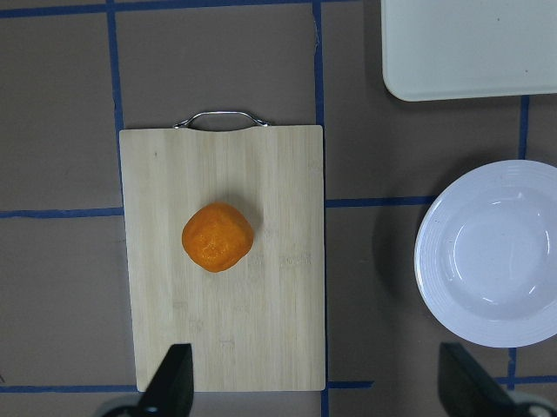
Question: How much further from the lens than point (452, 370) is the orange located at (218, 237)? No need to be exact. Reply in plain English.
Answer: By about 29 cm.

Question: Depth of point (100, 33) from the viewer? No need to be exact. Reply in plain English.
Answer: 48 cm from the camera.

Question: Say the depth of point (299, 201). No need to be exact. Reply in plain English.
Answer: Point (299, 201) sits about 49 cm away.

